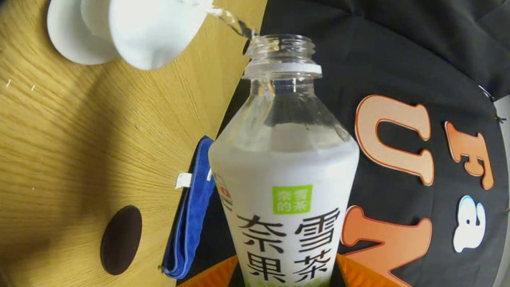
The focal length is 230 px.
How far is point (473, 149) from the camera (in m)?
0.594
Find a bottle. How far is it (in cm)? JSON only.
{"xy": [285, 153], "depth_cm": 6.4}
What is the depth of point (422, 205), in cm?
47.5
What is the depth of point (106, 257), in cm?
15.1
